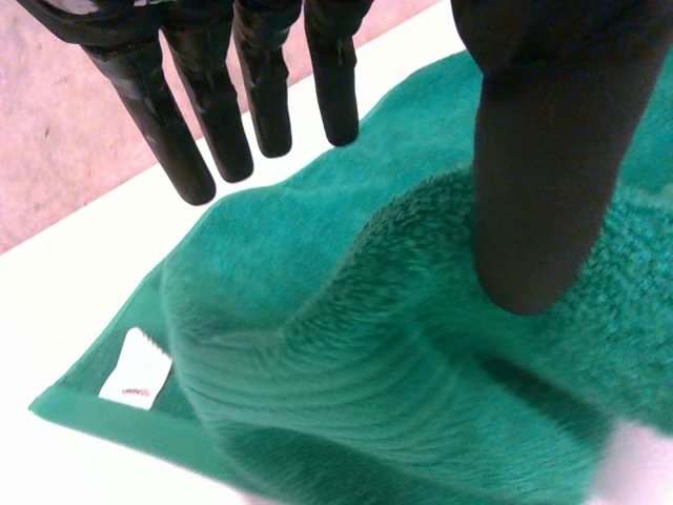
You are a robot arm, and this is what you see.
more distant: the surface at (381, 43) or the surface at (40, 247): The surface at (381, 43).
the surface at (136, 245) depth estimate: 0.422 meters.
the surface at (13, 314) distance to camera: 0.393 meters.
